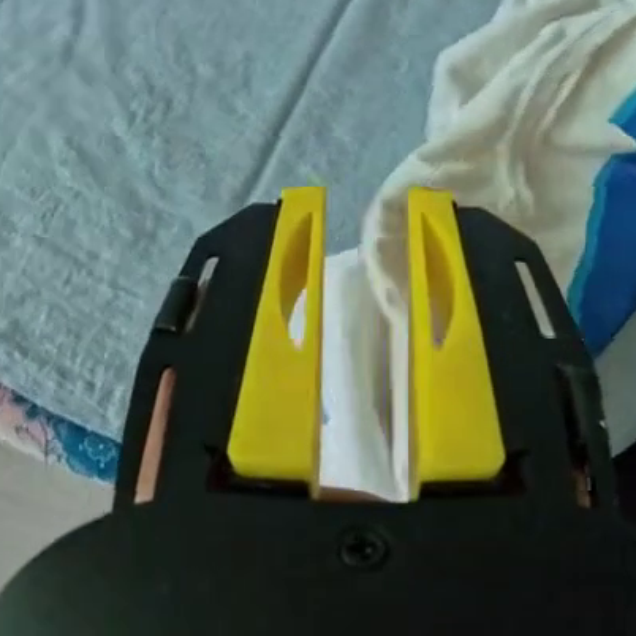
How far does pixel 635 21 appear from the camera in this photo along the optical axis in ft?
0.923

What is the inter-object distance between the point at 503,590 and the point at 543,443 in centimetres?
2.7

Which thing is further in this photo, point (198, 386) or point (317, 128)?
point (317, 128)

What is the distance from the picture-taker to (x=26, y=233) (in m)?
0.265

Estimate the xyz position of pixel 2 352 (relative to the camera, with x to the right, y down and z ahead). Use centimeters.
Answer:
(-20.6, 3.3, 26.0)

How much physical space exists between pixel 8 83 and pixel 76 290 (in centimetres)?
16.7

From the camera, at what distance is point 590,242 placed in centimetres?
32.1

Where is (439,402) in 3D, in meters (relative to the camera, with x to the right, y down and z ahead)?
(0.020, 0.015, 0.075)

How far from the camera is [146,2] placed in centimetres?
27.7

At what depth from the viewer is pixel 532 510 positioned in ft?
0.184

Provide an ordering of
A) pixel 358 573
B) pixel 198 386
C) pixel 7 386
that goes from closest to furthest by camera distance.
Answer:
pixel 358 573
pixel 198 386
pixel 7 386

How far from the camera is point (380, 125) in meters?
0.305

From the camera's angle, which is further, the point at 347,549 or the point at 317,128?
the point at 317,128

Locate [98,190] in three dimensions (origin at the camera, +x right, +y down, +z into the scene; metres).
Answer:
(-0.148, -0.077, 0.273)

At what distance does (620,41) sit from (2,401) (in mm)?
572

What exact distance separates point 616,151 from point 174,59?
1.244 ft

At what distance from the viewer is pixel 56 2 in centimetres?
26.3

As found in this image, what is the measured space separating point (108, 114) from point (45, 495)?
10.50 inches

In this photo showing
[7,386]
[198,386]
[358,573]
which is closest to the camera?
[358,573]

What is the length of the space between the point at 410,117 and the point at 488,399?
0.289m

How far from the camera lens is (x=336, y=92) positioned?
30.0cm

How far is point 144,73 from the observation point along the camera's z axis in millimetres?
278
